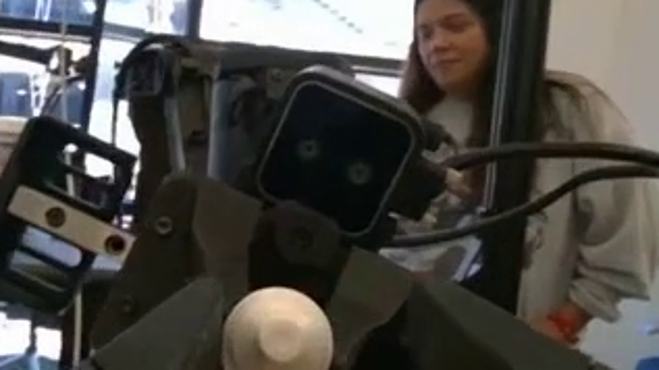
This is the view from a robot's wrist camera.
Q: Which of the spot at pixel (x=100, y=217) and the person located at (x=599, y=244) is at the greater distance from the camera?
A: The more distant is the person located at (x=599, y=244).
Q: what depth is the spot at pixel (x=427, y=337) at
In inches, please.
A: The spot at pixel (x=427, y=337) sits about 4.1 inches away.
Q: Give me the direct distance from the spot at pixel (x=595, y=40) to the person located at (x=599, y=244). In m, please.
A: About 2.247 meters.
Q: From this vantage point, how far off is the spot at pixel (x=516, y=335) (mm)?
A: I'd estimate 86 millimeters.
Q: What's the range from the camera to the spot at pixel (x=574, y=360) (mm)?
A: About 79 millimeters from the camera.
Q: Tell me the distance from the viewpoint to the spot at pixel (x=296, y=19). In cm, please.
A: Roughly 341.9 centimeters from the viewpoint.
